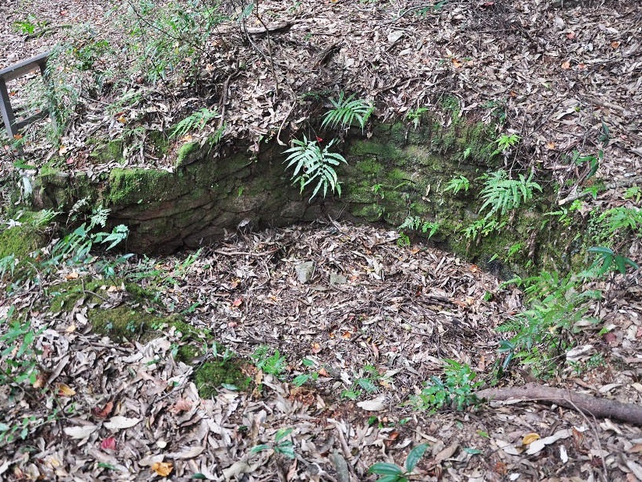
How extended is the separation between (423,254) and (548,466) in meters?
2.84

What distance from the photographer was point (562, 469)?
2589 mm

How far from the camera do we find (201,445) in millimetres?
2760

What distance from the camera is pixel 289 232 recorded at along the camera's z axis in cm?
539

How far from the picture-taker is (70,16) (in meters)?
7.68

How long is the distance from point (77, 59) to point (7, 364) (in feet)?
13.3

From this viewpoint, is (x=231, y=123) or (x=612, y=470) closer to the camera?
(x=612, y=470)

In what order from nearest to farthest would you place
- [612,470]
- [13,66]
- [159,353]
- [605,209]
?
[612,470], [159,353], [605,209], [13,66]

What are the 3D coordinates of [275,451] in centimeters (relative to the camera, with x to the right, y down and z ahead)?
(-27, 126, 271)

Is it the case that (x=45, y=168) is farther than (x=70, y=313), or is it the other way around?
(x=45, y=168)

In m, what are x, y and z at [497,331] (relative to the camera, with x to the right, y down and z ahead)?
(1.67, 0.86, 4.34)

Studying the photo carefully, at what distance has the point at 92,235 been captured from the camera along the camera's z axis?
4239 mm

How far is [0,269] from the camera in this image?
3.71 metres

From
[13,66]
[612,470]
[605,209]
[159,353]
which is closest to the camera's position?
[612,470]

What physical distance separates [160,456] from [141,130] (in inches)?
135

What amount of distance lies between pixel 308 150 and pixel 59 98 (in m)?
2.98

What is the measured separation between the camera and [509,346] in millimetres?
3294

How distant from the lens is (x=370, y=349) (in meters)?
4.21

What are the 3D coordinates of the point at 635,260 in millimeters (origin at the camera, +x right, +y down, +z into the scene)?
(2414, 146, 3536)

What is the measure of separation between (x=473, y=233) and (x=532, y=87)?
1.68 metres

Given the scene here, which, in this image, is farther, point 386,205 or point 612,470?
point 386,205

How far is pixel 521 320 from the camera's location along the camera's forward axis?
163 inches

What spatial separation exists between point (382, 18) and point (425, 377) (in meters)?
4.33
